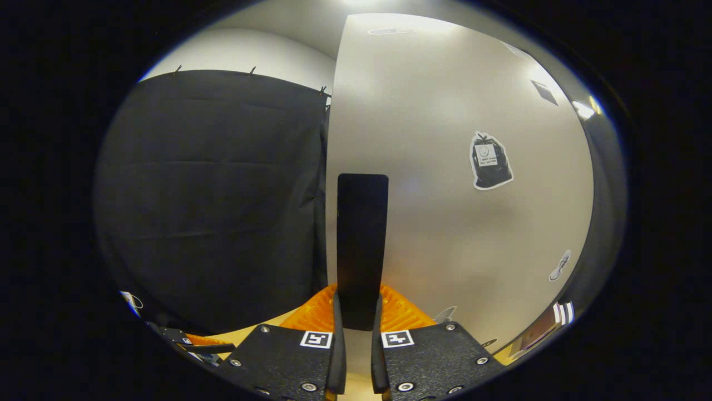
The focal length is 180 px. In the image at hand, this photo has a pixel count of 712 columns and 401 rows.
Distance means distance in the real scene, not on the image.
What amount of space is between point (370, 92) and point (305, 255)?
60.6cm

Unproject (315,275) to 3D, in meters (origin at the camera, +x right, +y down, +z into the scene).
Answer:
(-0.157, 0.305, 0.612)

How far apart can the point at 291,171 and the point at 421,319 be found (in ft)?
2.013

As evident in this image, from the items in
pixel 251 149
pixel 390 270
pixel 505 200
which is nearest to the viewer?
pixel 505 200

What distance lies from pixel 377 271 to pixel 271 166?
0.611m

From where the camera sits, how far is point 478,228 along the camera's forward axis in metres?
0.117

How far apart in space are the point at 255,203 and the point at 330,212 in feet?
1.736

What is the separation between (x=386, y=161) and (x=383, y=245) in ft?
0.245

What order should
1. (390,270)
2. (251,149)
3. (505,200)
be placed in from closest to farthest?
(505,200)
(390,270)
(251,149)

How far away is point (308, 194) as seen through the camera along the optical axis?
59.9 centimetres

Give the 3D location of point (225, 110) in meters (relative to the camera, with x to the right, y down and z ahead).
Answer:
(-0.402, -0.324, 0.353)

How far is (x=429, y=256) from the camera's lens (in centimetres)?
13.3

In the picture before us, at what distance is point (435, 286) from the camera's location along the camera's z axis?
13.2 centimetres

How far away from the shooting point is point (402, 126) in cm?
13.2

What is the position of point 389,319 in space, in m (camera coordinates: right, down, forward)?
(0.019, 0.077, 0.084)

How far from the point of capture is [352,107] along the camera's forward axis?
0.144m

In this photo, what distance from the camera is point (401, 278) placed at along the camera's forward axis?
0.465 feet

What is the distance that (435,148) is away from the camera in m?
0.125

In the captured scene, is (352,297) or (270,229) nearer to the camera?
(352,297)

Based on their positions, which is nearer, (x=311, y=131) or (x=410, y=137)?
(x=410, y=137)

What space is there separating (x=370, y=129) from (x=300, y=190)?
498 millimetres

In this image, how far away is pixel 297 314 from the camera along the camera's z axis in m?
0.087

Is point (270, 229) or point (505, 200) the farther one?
point (270, 229)
